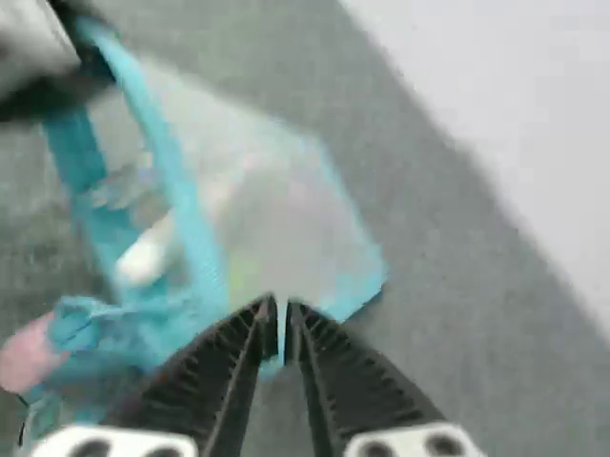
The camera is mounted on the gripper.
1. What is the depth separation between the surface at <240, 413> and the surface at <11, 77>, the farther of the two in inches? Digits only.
1.8
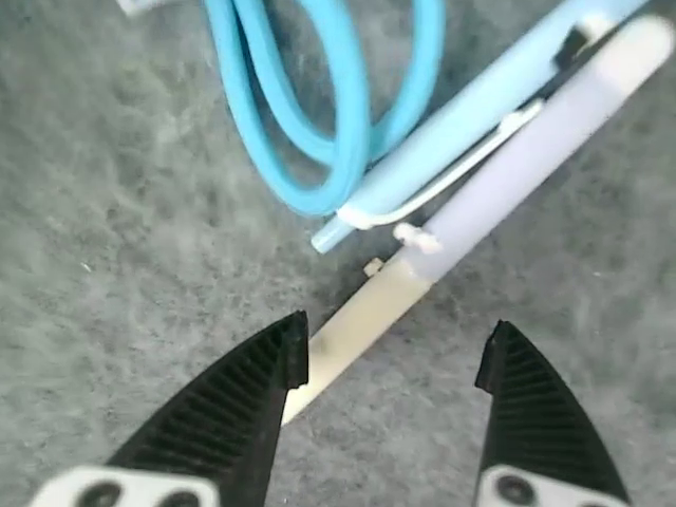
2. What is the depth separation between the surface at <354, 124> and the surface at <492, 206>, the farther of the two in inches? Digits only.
1.2
